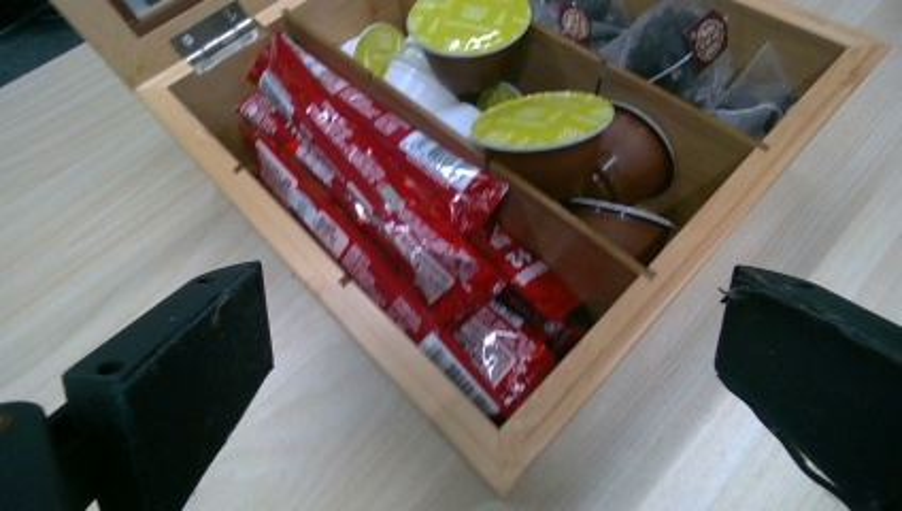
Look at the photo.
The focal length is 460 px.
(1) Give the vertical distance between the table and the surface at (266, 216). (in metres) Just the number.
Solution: 0.075
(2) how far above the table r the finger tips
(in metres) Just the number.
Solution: 0.108
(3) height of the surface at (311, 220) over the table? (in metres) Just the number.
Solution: 0.072
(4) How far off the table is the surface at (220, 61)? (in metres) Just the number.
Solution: 0.071
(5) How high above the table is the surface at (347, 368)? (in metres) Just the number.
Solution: 0.000
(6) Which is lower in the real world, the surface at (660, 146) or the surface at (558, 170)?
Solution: surface at (660, 146)
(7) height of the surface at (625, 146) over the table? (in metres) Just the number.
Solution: 0.058
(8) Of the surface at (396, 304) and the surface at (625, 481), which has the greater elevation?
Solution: surface at (396, 304)
